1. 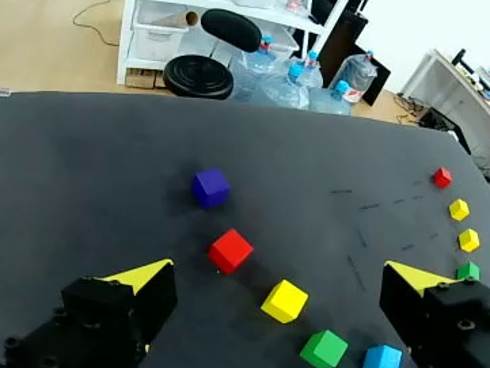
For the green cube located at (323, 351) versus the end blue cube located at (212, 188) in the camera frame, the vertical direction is down.
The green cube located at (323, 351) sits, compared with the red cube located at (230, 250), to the right in the photo.
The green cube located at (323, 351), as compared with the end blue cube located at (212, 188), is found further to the right in the image.
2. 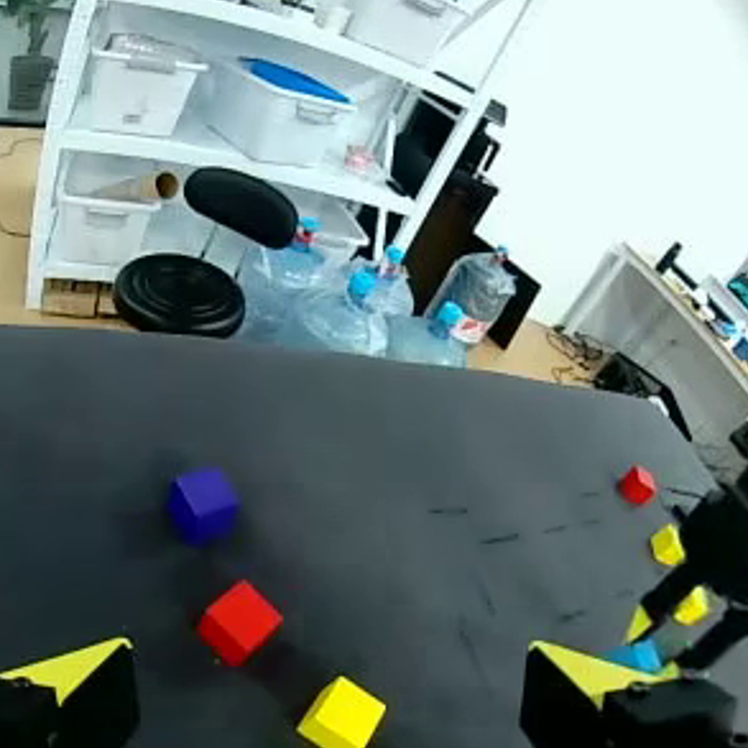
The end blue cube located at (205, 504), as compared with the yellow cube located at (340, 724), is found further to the left in the image.
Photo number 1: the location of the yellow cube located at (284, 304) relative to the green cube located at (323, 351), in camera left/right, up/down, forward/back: 1.5 in to the left, 1.7 in up and 0.8 in forward
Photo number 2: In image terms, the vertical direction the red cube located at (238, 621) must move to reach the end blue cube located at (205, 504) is up.
